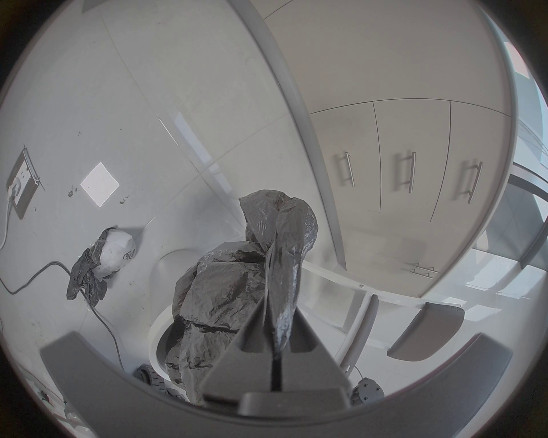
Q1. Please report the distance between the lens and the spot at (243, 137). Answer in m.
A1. 0.419m

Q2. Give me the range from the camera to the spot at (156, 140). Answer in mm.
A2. 261mm

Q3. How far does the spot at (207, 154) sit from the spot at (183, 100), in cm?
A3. 16.0cm

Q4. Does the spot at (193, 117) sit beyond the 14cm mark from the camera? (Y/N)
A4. Y

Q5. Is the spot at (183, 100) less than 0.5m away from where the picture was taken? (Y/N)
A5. Y

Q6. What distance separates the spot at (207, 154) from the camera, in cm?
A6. 35.8cm

